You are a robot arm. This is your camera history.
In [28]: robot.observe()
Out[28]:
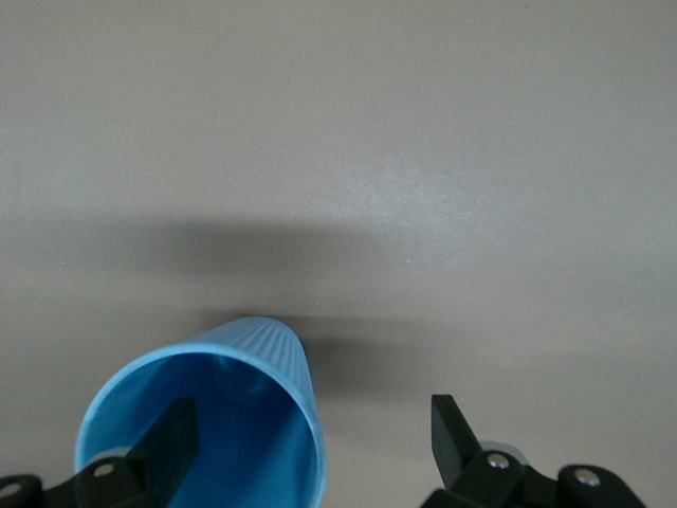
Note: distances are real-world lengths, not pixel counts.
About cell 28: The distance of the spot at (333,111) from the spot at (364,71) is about 2.8 cm.
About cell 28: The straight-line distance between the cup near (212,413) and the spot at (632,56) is 30.1 cm.
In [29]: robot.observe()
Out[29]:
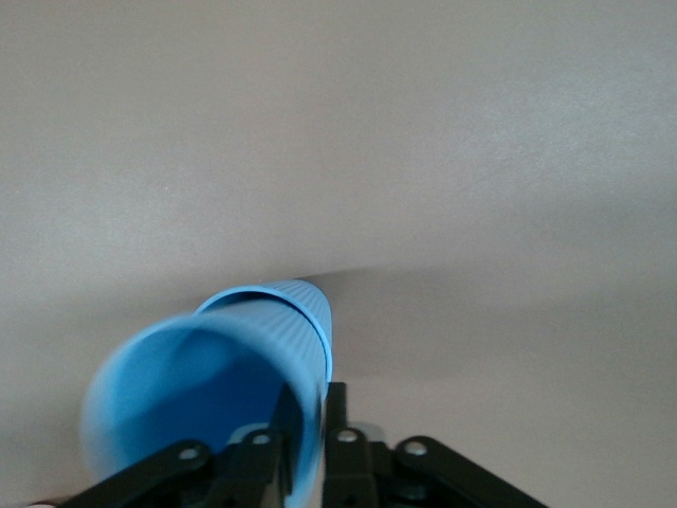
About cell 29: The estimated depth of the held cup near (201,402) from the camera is 18.5 cm.
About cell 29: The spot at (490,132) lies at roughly 28.5 cm from the camera.
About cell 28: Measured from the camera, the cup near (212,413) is 21.4 cm away.
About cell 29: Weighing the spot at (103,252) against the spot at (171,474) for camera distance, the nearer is the spot at (171,474).
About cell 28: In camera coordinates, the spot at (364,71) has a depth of 22.6 cm.
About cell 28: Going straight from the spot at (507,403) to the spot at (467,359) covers 3.7 cm.
